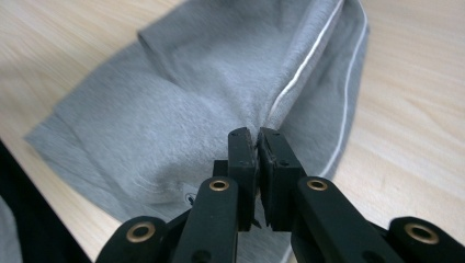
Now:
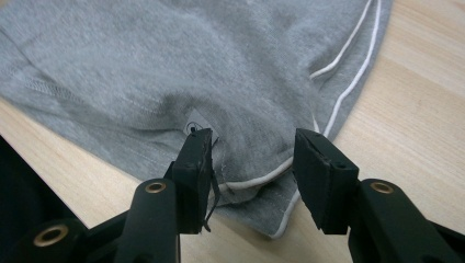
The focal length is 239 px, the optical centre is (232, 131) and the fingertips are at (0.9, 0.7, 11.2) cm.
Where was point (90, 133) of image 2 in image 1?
[120, 204]
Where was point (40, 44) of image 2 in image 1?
[83, 122]
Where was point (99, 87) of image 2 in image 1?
[123, 171]
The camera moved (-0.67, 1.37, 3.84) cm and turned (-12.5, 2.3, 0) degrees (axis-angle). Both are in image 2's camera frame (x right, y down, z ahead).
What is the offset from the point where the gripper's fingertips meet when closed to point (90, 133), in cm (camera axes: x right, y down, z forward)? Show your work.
Same point in image 1: (120, 204)
Lens distortion: small
With the camera's turn undone = (120, 204) rotated by (12.5, -2.3, 0) degrees = (113, 151)
Parallax in x = 113 - 90 = 23 px
Pixels from centre = 113 - 232 = -119 px
Depth = (focal length * move right - pixels from centre * move ahead) / parallax = (239 * (-0.67) - (-119) * 3.84) / 23 = (-160.13 - (-456.96)) / 23 = 296.83 / 23 = 12.9 cm
Right of the camera = (x - centre x) * depth / focal length = (90 - 232) * 12.9 / 239 = -7.7 cm
Down from the camera = (y - centre y) * depth / focal length = (133 - 131) * 12.9 / 239 = 0.1 cm
From the fingertips = (right, down, depth) - fingertips = (-7.7, 0.1, 12.9) - (0.9, 0.7, 11.2) = (-8.6, -0.6, 1.7) cm
Is that point where the fingertips would close? no
